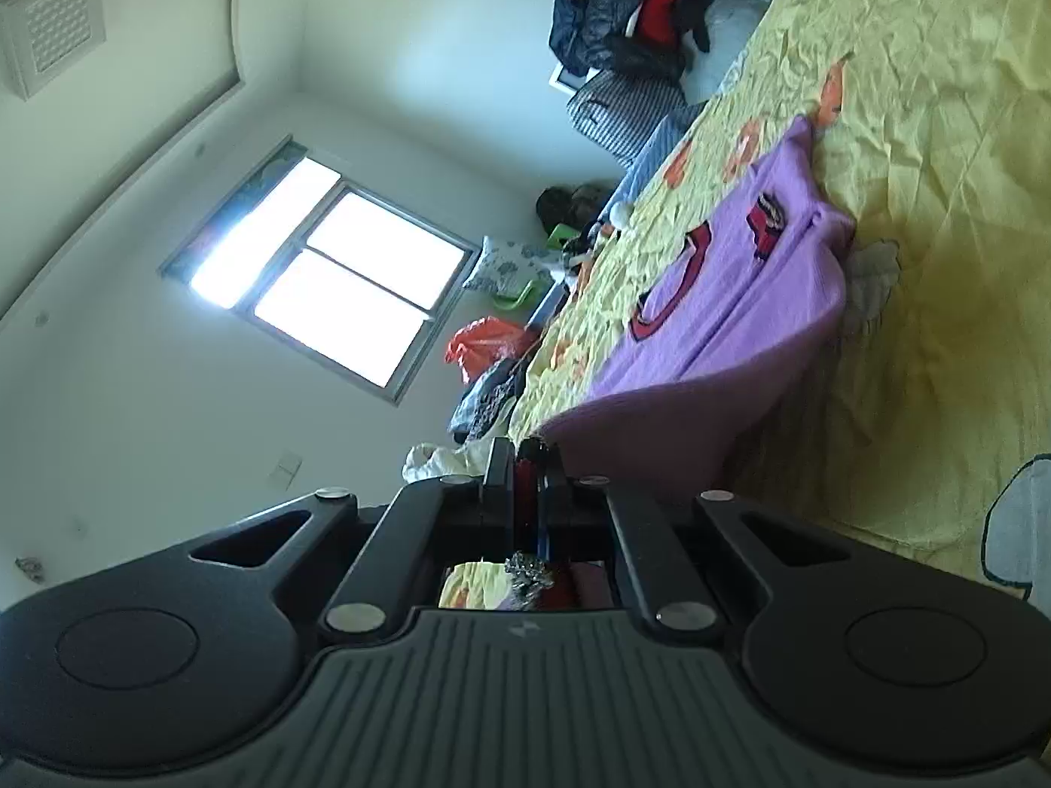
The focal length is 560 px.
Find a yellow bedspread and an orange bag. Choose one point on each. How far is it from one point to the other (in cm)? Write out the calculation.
Yellow bedspread: pixel (975, 378), depth ~ 15.8 cm
Orange bag: pixel (490, 340), depth ~ 210.0 cm
Offset in the image plane ~ 30.3 cm
Depth offset = 210.0 - 15.8 = 194.2 cm
Distance = sqrt(offset in the image plane**2 + depth offset**2) = sqrt(30.3**2 + 194.2**2) = 196.5 cm
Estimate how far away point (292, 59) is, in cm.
321.2
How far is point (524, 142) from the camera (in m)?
3.287
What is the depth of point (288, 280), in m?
2.846
